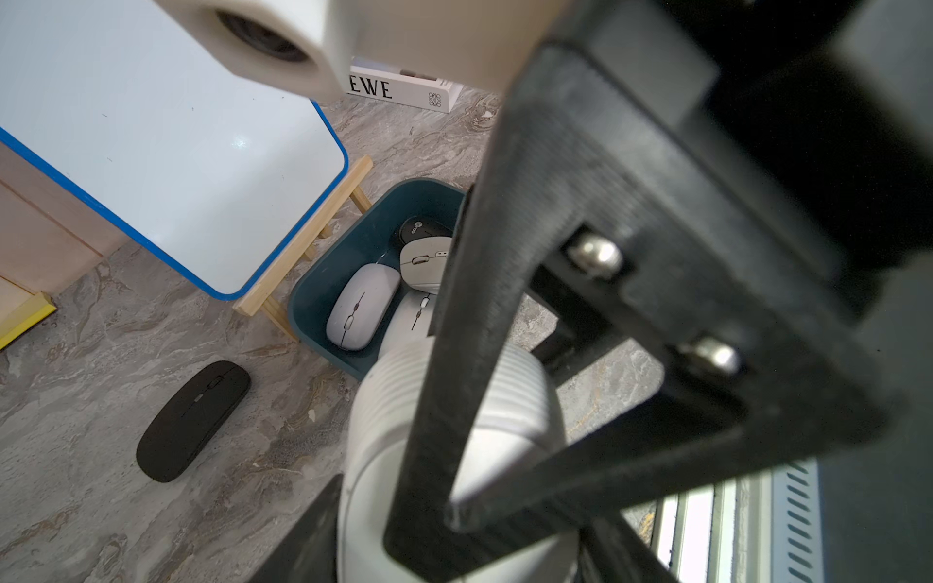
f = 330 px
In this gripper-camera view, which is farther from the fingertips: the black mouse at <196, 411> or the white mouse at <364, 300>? the black mouse
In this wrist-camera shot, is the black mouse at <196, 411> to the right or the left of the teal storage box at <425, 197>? left
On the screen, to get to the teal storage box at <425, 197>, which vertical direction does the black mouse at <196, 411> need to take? up
